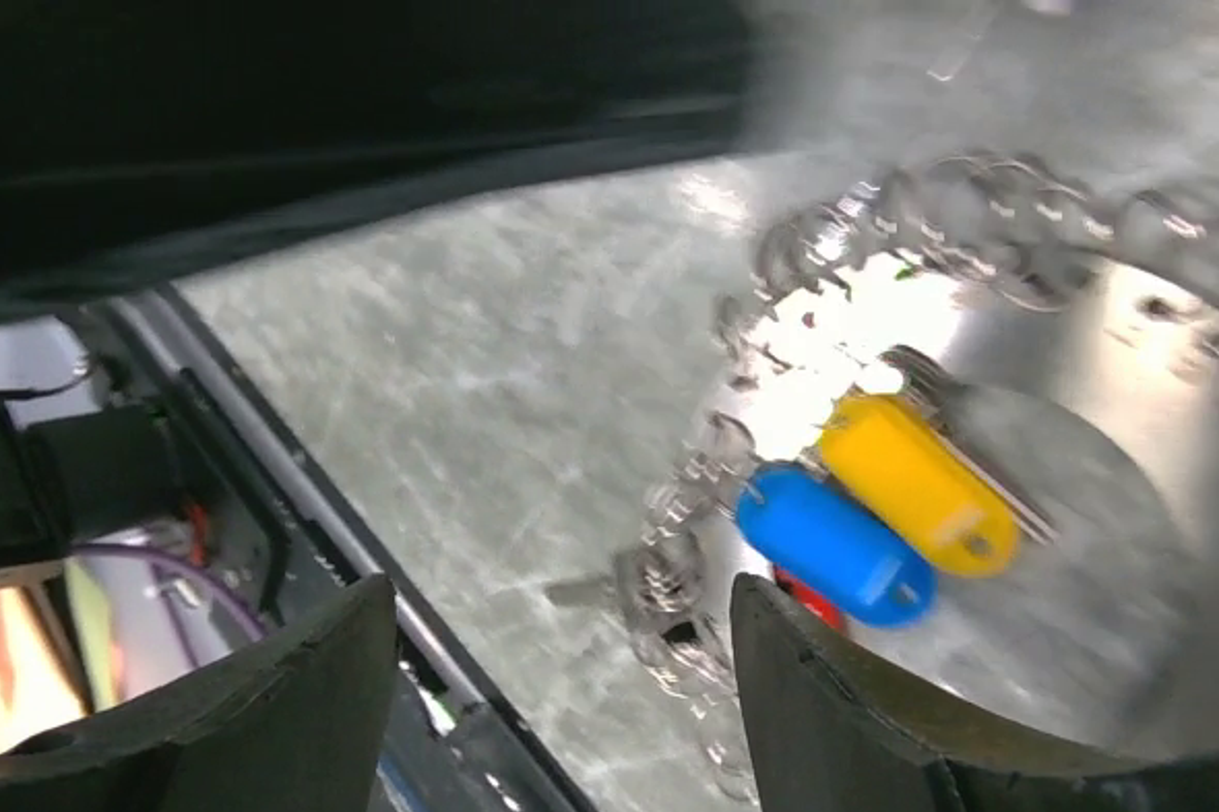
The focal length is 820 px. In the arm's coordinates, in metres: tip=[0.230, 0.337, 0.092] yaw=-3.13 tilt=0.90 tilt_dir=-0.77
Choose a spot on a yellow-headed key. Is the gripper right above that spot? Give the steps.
Yellow-headed key: pixel (879, 449)
Spot straight below the gripper: (752, 510)
Gap right in the picture ≈ 0.027 m
Gap up in the picture ≈ 0.019 m
Picture right, in the arm's axes = (cos(yaw), sin(yaw)) = (cos(-3.13), sin(-3.13)) = (-1.000, -0.012)
Picture up, in the arm's axes = (-sin(yaw), cos(yaw)) = (0.012, -1.000)
Move = gap right × picture right + gap up × picture up = 0.027 × (-1.000, -0.012) + 0.019 × (0.012, -1.000) = (-0.027, -0.019) m
New position = tip + move = (0.230, 0.337) + (-0.027, -0.019) = (0.203, 0.318) m
Length of the move = √((-0.027)² + (-0.019)²) = 0.033 m
Lined up (within 0.02 m)? 0.033 ≥ 0.02, so no
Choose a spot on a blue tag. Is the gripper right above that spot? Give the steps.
Blue tag: pixel (796, 521)
Spot straight below the gripper: (752, 510)
Gap right in the picture ≈ 0.011 m
Gap up in the picture ≈ -0.001 m
Picture right, in the arm's axes = (cos(yaw), sin(yaw)) = (cos(-3.13), sin(-3.13)) = (-1.000, -0.012)
Picture up, in the arm's axes = (-sin(yaw), cos(yaw)) = (0.012, -1.000)
Move = gap right × picture right + gap up × picture up = 0.011 × (-1.000, -0.012) + (-0.001) × (0.012, -1.000) = (-0.011, 0.001) m
New position = tip + move = (0.230, 0.337) + (-0.011, 0.001) = (0.219, 0.338) m
Length of the move = √((-0.011)² + 0.001²) = 0.011 m
Lined up (within 0.02 m)? 0.011 < 0.02, so yes
